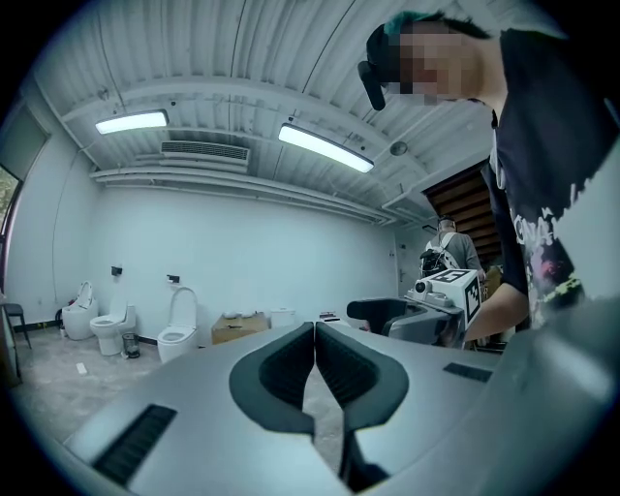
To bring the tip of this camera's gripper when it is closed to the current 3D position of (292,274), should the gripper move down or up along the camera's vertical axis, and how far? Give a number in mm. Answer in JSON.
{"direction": "down", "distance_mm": 441}

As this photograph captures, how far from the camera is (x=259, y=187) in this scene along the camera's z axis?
90.14 inches

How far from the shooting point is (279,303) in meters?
2.430

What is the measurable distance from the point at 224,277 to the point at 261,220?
1.194 meters

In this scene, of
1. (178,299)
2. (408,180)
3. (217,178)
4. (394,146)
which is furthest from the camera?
(408,180)

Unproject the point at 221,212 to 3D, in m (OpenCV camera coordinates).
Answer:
(-1.576, -0.626, 2.347)

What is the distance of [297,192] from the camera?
8.204 feet

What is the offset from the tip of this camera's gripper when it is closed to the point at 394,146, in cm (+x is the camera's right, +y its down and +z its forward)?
(101.7, -127.1, 129.9)

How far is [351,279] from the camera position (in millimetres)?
3073

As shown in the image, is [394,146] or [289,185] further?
[289,185]

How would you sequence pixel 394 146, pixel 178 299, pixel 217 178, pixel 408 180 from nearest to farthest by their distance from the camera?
pixel 394 146 → pixel 178 299 → pixel 217 178 → pixel 408 180

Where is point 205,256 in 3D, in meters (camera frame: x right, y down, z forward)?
(-1.721, 0.144, 2.130)

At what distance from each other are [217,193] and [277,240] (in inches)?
55.66

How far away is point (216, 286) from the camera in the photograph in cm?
211.1

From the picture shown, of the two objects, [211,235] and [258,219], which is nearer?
[211,235]

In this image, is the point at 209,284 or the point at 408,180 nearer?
the point at 209,284

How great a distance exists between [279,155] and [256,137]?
66.6 cm

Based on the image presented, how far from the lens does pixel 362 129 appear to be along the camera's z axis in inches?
55.03

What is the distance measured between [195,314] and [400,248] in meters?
4.989

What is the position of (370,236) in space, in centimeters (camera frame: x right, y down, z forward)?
(154.7, -27.2, 354.6)

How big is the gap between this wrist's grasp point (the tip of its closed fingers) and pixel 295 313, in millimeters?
2654

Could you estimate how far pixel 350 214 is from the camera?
10.561 ft

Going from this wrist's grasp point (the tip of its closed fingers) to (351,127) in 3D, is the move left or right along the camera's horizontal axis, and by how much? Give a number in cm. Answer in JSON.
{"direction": "right", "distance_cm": 47.8}

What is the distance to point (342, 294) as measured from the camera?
2.916 meters

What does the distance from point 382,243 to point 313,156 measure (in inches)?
109.60

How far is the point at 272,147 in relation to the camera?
77.72 inches

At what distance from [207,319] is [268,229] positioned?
6.151 ft
